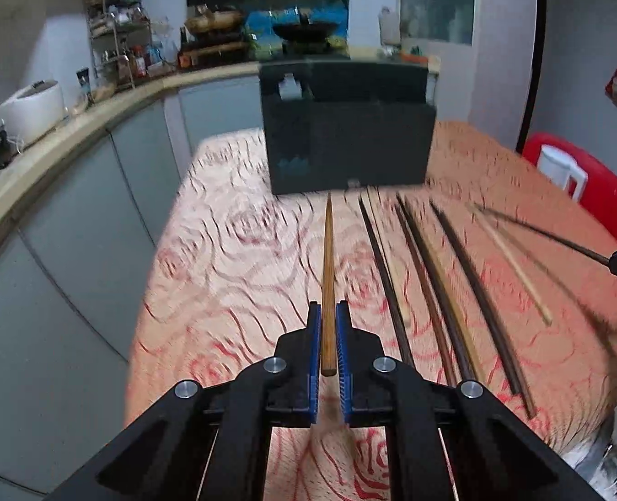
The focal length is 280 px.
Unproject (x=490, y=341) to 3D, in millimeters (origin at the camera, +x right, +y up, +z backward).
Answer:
(147, -76, -186)

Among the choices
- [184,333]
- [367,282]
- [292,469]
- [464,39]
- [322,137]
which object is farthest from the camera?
[464,39]

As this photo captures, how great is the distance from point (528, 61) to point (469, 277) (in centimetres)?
114.9

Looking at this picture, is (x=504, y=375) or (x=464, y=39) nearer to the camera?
(x=504, y=375)

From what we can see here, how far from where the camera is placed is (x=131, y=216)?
763mm

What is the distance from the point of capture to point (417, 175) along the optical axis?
35.1 centimetres

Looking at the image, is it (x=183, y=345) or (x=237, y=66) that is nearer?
(x=183, y=345)

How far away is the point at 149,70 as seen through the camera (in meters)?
1.03

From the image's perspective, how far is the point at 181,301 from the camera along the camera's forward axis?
235 mm

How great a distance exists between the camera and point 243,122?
3.563 ft

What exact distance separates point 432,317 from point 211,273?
0.665 feet

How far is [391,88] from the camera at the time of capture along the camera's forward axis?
0.997 feet

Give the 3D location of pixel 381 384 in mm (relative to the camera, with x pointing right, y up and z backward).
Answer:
(19, -36, -68)

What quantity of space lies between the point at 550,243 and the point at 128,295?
0.97 m

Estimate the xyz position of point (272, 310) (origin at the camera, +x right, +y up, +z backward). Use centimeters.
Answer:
(-3.0, -4.9, -22.7)

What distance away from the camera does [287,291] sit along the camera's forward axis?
241 millimetres

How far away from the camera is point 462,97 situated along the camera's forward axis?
0.86 meters

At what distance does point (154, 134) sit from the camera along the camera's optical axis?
91.5 centimetres

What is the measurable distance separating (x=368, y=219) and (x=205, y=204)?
0.21 m

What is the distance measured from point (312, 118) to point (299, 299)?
192 mm

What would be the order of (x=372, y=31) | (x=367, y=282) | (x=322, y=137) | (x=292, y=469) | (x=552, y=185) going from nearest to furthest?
1. (x=292, y=469)
2. (x=367, y=282)
3. (x=322, y=137)
4. (x=552, y=185)
5. (x=372, y=31)

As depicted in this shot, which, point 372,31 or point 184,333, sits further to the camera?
point 372,31

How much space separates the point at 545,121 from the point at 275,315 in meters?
2.50
